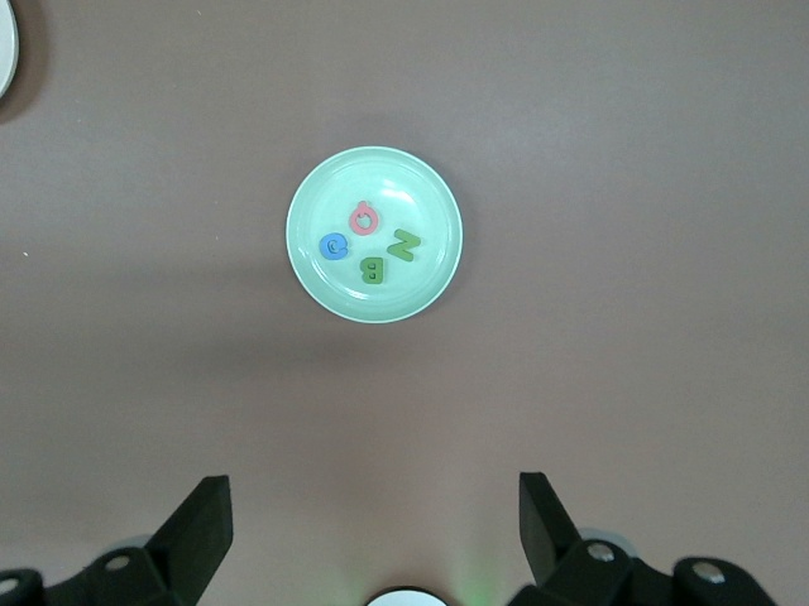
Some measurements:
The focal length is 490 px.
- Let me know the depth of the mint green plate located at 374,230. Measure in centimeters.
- 57.0 centimeters.
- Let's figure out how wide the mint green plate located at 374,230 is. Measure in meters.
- 0.198 meters.
